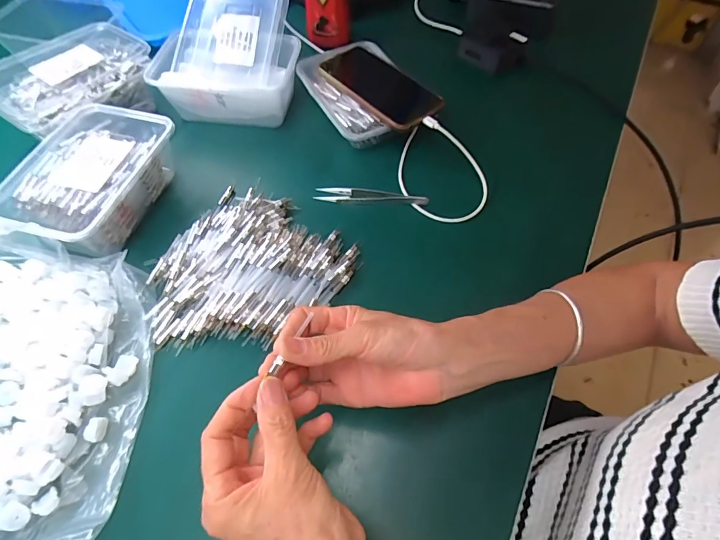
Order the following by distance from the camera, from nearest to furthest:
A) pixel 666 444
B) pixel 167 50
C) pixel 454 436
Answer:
pixel 666 444, pixel 454 436, pixel 167 50

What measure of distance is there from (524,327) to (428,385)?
92mm

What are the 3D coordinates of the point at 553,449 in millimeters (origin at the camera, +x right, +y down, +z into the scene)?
(189, 175, 403)

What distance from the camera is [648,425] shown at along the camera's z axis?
27.1cm

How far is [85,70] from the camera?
1.669 feet

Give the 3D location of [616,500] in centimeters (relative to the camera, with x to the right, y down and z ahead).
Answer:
(15.7, 14.1, 25.2)

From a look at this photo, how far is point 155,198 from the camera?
476mm

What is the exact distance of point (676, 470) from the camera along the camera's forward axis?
0.755 feet

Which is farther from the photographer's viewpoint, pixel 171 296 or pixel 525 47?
pixel 525 47

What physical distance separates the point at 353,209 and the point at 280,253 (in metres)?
0.104

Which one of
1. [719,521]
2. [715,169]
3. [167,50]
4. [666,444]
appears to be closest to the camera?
[719,521]

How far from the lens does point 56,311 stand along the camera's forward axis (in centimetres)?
39.0

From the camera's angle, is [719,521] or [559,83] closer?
[719,521]

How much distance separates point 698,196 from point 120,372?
204.5cm

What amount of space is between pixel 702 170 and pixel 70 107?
2.007m

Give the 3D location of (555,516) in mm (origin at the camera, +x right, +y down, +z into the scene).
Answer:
(157, 198, 331)

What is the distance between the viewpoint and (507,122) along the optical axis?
0.662 metres

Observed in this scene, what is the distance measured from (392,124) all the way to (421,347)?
29.9 cm

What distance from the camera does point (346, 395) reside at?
31.1cm

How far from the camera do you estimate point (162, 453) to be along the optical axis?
33.5cm

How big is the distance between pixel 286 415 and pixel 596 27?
4.458 ft

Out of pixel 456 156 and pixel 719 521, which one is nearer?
pixel 719 521

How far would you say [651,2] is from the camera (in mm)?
1170
